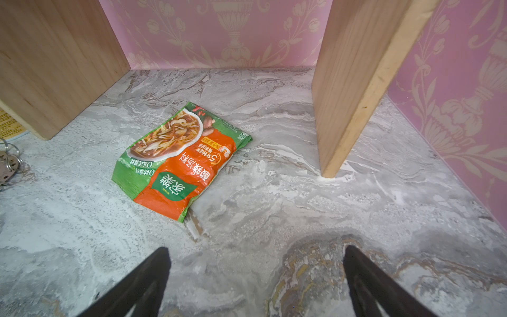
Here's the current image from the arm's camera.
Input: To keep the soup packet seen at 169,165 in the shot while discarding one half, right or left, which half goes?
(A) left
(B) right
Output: B
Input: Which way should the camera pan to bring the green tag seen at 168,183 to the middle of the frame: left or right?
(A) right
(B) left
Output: B
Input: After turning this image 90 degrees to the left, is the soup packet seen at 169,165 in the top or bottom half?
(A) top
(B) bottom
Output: B
